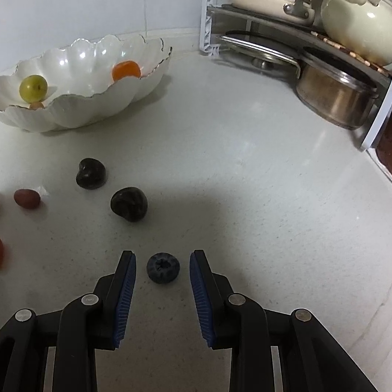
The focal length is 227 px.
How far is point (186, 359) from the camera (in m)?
0.118
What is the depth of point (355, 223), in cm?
17.4
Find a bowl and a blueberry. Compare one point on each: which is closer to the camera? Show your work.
Bowl: at (71, 112), depth ≈ 20.8 cm
Blueberry: at (163, 267), depth ≈ 14.6 cm
Depths: 14.6 < 20.8
Answer: blueberry
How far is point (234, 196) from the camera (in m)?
0.199
